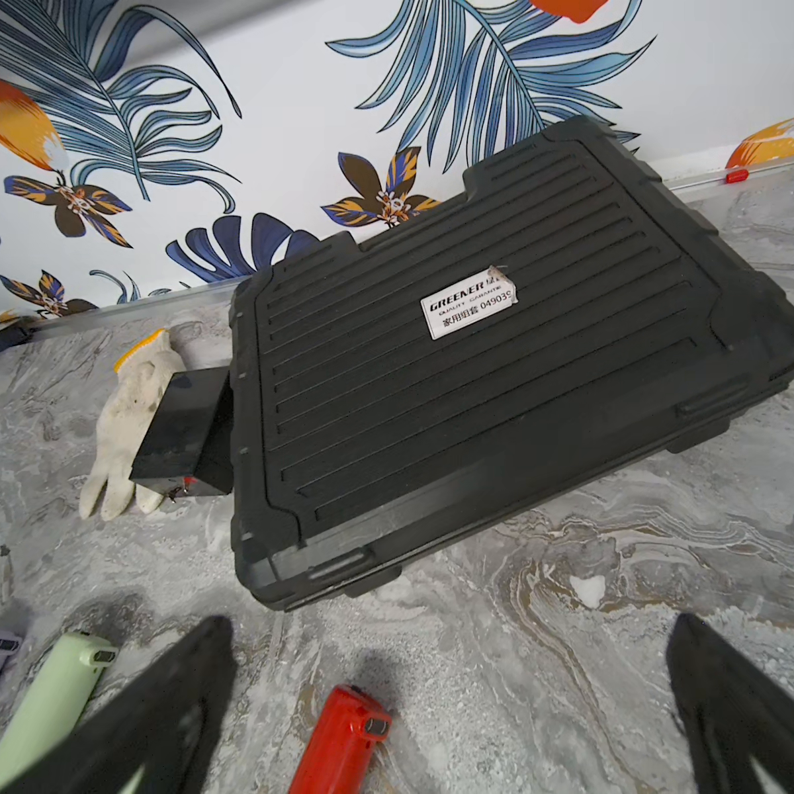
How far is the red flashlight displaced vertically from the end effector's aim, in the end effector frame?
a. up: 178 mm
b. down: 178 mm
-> b.
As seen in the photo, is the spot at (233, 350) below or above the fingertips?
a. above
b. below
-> a.
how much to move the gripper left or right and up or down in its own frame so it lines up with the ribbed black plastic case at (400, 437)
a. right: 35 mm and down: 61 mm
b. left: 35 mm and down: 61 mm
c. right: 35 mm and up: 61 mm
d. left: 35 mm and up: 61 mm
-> b.
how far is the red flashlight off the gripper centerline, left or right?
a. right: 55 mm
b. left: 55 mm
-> b.
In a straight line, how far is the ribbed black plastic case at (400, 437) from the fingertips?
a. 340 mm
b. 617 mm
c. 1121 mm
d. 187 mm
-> d.
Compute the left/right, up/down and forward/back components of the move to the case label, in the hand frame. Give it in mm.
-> right: 16 mm, up: 2 mm and forward: 248 mm
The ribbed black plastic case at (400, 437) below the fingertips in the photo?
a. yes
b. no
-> b.
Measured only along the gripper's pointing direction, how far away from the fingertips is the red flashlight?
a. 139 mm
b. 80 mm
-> b.
